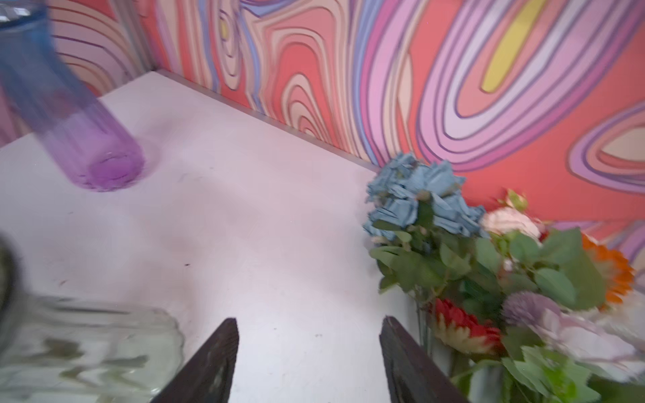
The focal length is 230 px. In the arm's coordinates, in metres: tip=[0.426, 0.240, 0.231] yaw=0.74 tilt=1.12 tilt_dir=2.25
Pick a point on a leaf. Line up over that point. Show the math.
Leaf: at (556, 286)
Where the gripper would land: (290, 365)
Error right in the image ≈ 0.309 m
Error up in the image ≈ 0.073 m
Image right, in the arm's axes = (cos(yaw), sin(yaw)) = (cos(0.74), sin(0.74)) = (0.738, 0.674)
Image up, in the arm's axes = (-sin(yaw), cos(yaw)) = (-0.674, 0.738)
Move = error right * image right + error up * image up = 0.309 * (0.738, 0.674) + 0.073 * (-0.674, 0.738) = (0.179, 0.262) m
Target = tip + move = (0.426, 0.240) + (0.179, 0.262) = (0.605, 0.502) m
Distance to move = sqrt(0.179^2 + 0.262^2) = 0.317 m
Lined up to begin with (within 0.02 m)? 0.317 >= 0.02, so no
